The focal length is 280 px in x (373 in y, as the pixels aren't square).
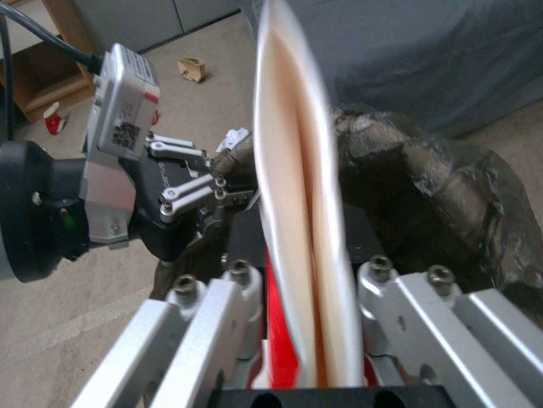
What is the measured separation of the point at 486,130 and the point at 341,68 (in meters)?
0.507

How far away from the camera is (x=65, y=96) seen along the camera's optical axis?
150.6cm

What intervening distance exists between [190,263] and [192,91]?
1.139 metres

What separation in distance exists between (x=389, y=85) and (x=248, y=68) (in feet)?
2.779

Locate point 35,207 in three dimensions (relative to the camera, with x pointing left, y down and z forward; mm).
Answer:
(172, 2, 198)

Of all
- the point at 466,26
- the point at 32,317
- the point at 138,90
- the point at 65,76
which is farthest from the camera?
the point at 65,76

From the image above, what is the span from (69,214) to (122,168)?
0.047 m

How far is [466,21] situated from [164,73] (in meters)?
1.359

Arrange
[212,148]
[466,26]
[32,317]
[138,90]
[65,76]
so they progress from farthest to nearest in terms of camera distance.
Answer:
[65,76], [212,148], [32,317], [466,26], [138,90]

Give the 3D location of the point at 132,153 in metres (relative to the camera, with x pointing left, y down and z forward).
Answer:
(0.108, -0.029, 0.212)

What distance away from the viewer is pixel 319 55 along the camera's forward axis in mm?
541

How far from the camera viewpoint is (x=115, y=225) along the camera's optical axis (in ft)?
0.736

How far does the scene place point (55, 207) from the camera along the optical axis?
0.207 meters

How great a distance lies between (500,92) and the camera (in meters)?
0.632

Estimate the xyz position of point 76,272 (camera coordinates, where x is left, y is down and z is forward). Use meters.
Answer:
(0.520, 0.137, 0.724)

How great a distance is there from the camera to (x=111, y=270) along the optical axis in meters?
0.704

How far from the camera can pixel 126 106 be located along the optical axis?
19.3cm

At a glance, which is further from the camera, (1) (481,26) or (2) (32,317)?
(2) (32,317)

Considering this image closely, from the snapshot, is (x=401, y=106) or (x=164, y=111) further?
(x=164, y=111)

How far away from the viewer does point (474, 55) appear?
21.75 inches

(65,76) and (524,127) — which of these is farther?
(65,76)

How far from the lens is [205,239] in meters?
0.249

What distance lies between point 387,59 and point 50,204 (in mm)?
528
